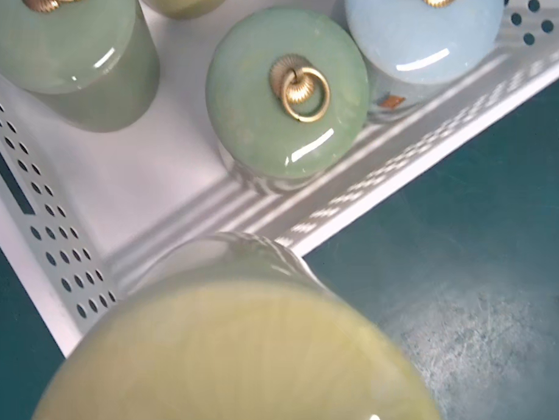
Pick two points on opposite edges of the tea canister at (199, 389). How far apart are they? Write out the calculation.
Real size ≈ 6.6 cm
Opposite edges: (45, 389), (428, 389)
Apparent size = 428 - 45 = 383 px
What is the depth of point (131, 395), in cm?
6.3
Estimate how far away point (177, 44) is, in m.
0.279
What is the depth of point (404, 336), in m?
0.281
